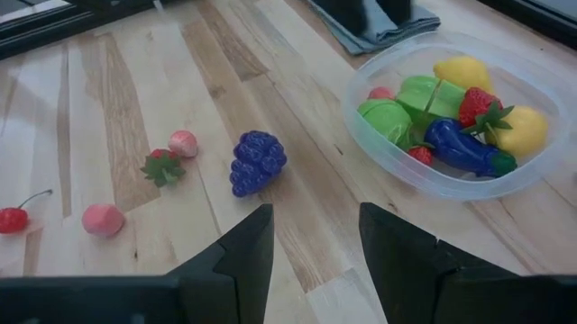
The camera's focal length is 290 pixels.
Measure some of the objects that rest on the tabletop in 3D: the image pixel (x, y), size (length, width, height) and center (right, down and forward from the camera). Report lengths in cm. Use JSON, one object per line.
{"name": "purple toy grapes", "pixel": [260, 157], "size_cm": [5.5, 4.1, 4.6], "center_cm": [-2.7, 0.9, 26.9]}

